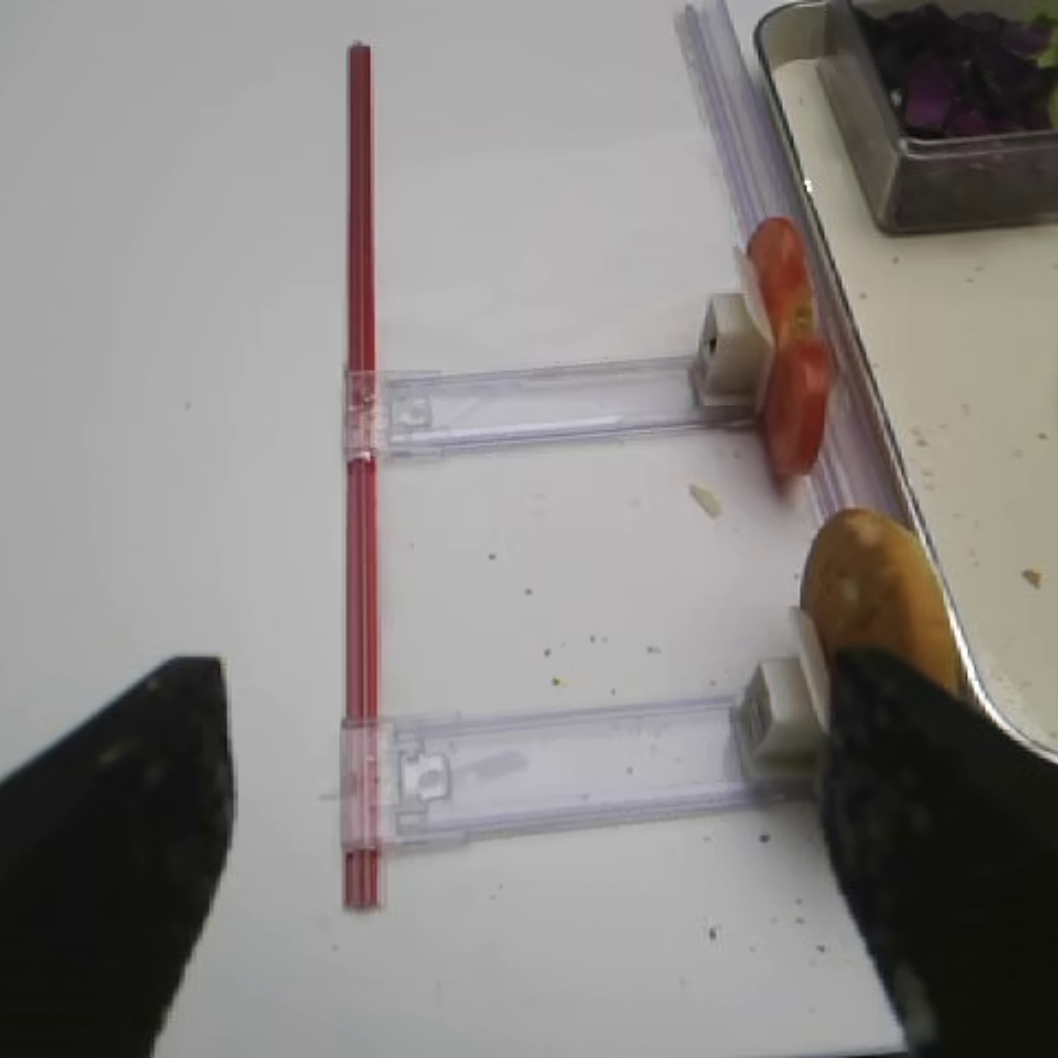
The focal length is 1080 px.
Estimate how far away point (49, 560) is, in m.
0.376
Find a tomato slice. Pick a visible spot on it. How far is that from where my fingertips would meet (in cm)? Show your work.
Where the fingertips would meet: pixel (531, 726), depth ≈ 12.1 cm
Tomato slice: pixel (801, 373), depth ≈ 34.7 cm
Forward = object depth − fingertip depth = 34.7 − 12.1 = 22.6 cm
Right of the fingertips ≈ 8.9 cm
Down from the fingertips ≈ -6.1 cm
Straight-line distance = √(forward² + right² + down²) = √(22.6² + 8.9² + (-6.1)²) = 25.0 cm
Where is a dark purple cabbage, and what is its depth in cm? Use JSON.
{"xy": [964, 76], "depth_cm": 47.7}
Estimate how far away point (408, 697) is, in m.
0.345
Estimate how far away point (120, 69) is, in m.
0.526
